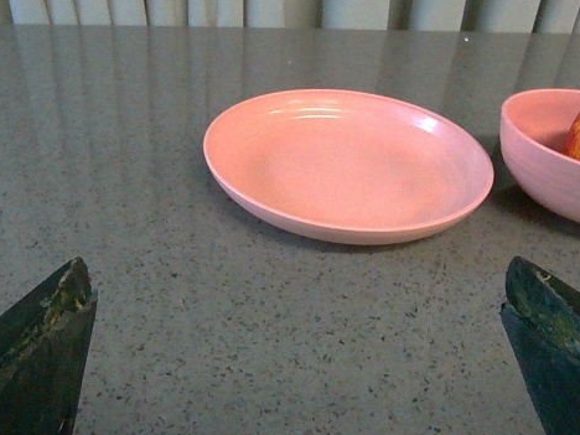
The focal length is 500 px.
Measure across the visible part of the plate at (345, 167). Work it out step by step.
True size ≈ 17.7 cm
Opposite edges: (202, 145), (490, 189)
Apparent size = √((490 - 202)² + (189 - 145)²) = 291 px
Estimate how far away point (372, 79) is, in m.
0.536
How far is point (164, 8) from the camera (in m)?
0.698
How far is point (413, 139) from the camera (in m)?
0.374
